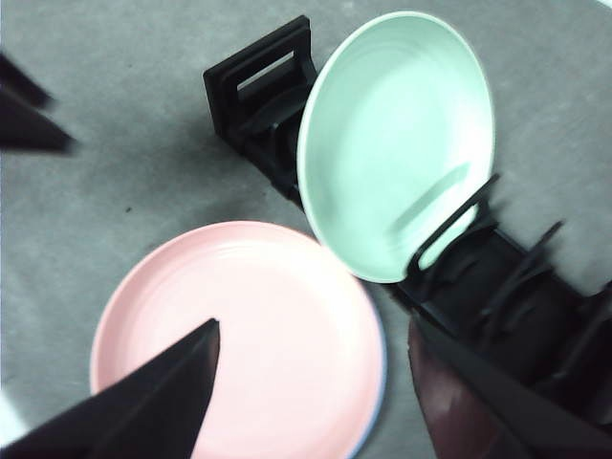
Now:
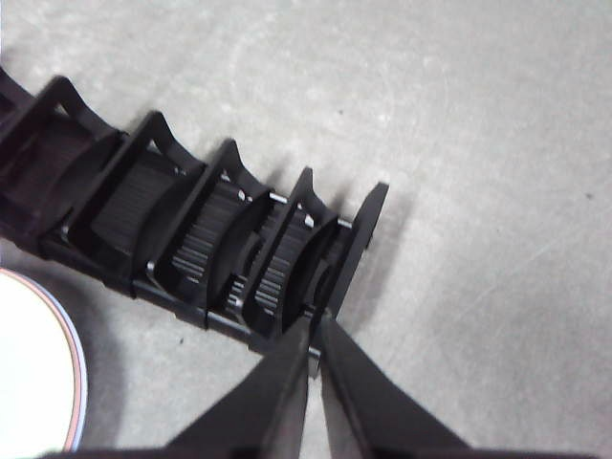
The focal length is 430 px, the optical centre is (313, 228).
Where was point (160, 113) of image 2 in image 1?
[500, 175]
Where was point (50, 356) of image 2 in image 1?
[342, 336]
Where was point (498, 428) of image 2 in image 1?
out of view
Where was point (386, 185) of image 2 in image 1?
out of view
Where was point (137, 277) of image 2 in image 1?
[427, 301]
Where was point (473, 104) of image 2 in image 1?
out of view
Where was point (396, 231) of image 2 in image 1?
out of view
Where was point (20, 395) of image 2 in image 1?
[309, 358]
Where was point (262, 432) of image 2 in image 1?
on the gripper
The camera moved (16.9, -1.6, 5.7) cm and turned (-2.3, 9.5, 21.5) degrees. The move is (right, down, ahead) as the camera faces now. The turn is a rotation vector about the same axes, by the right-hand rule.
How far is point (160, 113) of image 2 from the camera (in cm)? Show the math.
Match in image 1: (500, 175)
Lens distortion: small
Corrected for the turn = (500, 175) rotated by (2.3, -9.5, -21.5) degrees = (389, 111)
Disparity in x = 389 − 160 = 229 px
Pixels from centre = 389 − 313 = 76 px
Depth = (focal length × move right − pixels from centre × move ahead) / disparity = (430 × 16.9 − 76 × 5.7) / 229 = (7267 − 433.2) / 229 = 6833.8 / 229 = 29.8 cm
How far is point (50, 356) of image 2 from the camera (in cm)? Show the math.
Match in image 1: (342, 336)
Lens distortion: small
Corrected for the turn = (342, 336) rotated by (2.3, -9.5, -21.5) degrees = (306, 313)
Disparity in x = 306 − 50 = 256 px
Pixels from centre = 306 − 313 = -7 px
Depth = (focal length × move right − pixels from centre × move ahead) / disparity = (430 × 16.9 − (-7) × 5.7) / 256 = (7267 − (-39.9)) / 256 = 7306.9 / 256 = 28.5 cm
